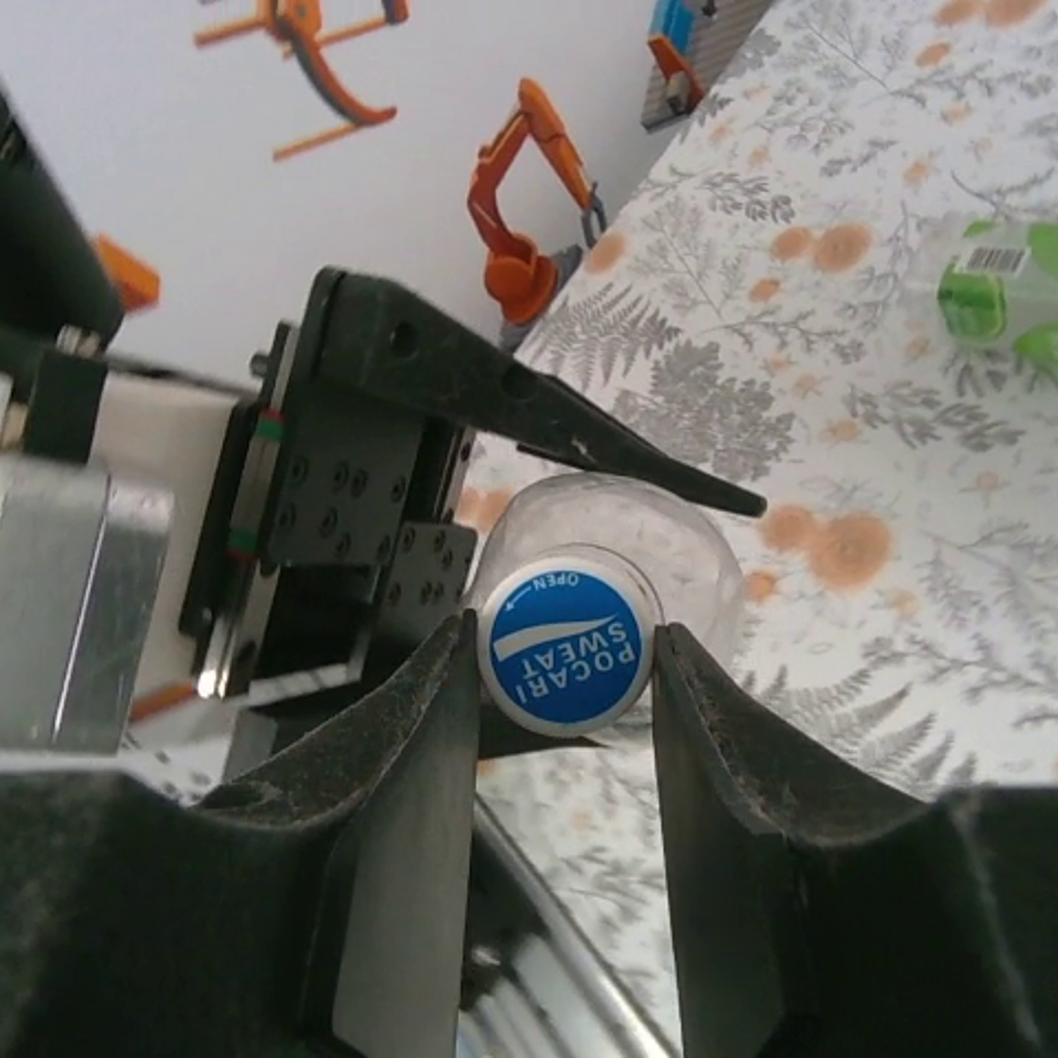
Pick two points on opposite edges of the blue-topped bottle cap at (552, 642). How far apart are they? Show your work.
Real size: about 2.7 cm
Opposite edges: (479, 642), (651, 642)
Size in the image = 651 - 479 = 172 px
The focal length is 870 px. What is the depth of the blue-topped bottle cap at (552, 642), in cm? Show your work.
Distance from the camera = focal length * real size / size in the image = 870 * 2.7 / 172 = 13.7 cm
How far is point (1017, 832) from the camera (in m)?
0.03
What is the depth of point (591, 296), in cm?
71.1
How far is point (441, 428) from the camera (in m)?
0.23
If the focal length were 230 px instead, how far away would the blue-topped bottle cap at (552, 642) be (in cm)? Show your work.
Distance from the camera = focal length * real size / size in the image = 230 * 2.7 / 172 = 3.6 cm
